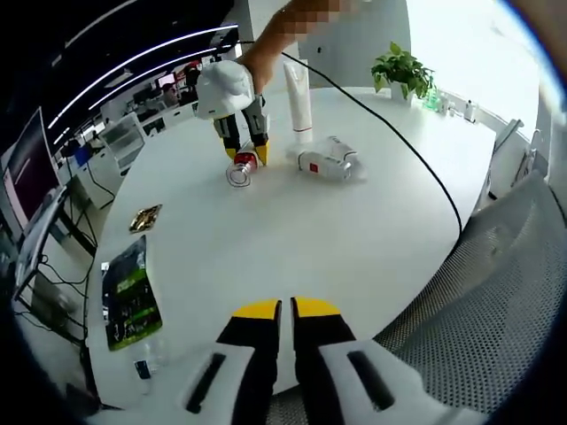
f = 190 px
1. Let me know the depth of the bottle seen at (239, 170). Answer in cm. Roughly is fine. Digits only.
28
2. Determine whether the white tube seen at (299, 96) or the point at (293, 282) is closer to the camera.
point at (293, 282)
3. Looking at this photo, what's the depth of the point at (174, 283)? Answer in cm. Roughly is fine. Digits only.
18
